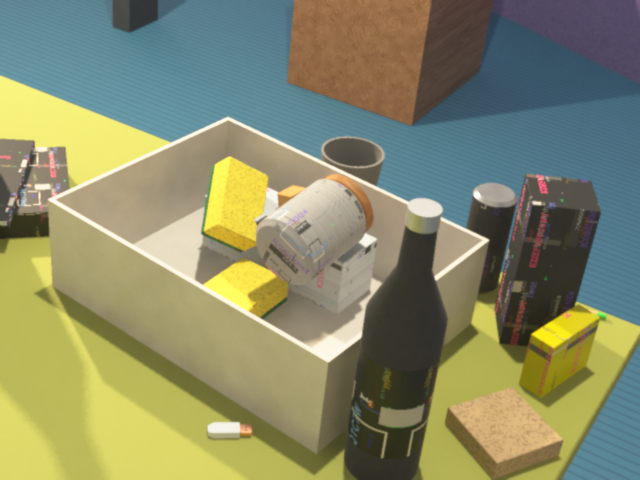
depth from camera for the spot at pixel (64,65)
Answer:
376 cm
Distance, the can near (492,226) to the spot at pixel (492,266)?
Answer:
6 cm
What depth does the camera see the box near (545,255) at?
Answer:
120 cm
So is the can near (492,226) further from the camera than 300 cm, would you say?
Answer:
no
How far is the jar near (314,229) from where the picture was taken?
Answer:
118 cm
